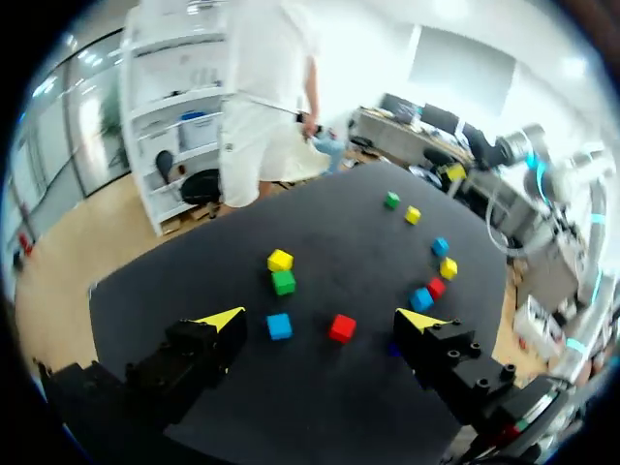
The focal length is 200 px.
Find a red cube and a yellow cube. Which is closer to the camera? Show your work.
Red cube: at (343, 326), depth ~ 27.9 cm
Yellow cube: at (278, 262), depth ~ 34.8 cm
Depths: 27.9 < 34.8
Closer: red cube
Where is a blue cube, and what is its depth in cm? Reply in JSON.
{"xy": [278, 324], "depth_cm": 26.9}
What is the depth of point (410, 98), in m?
2.61
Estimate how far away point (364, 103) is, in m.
2.57
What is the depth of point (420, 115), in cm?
236.3
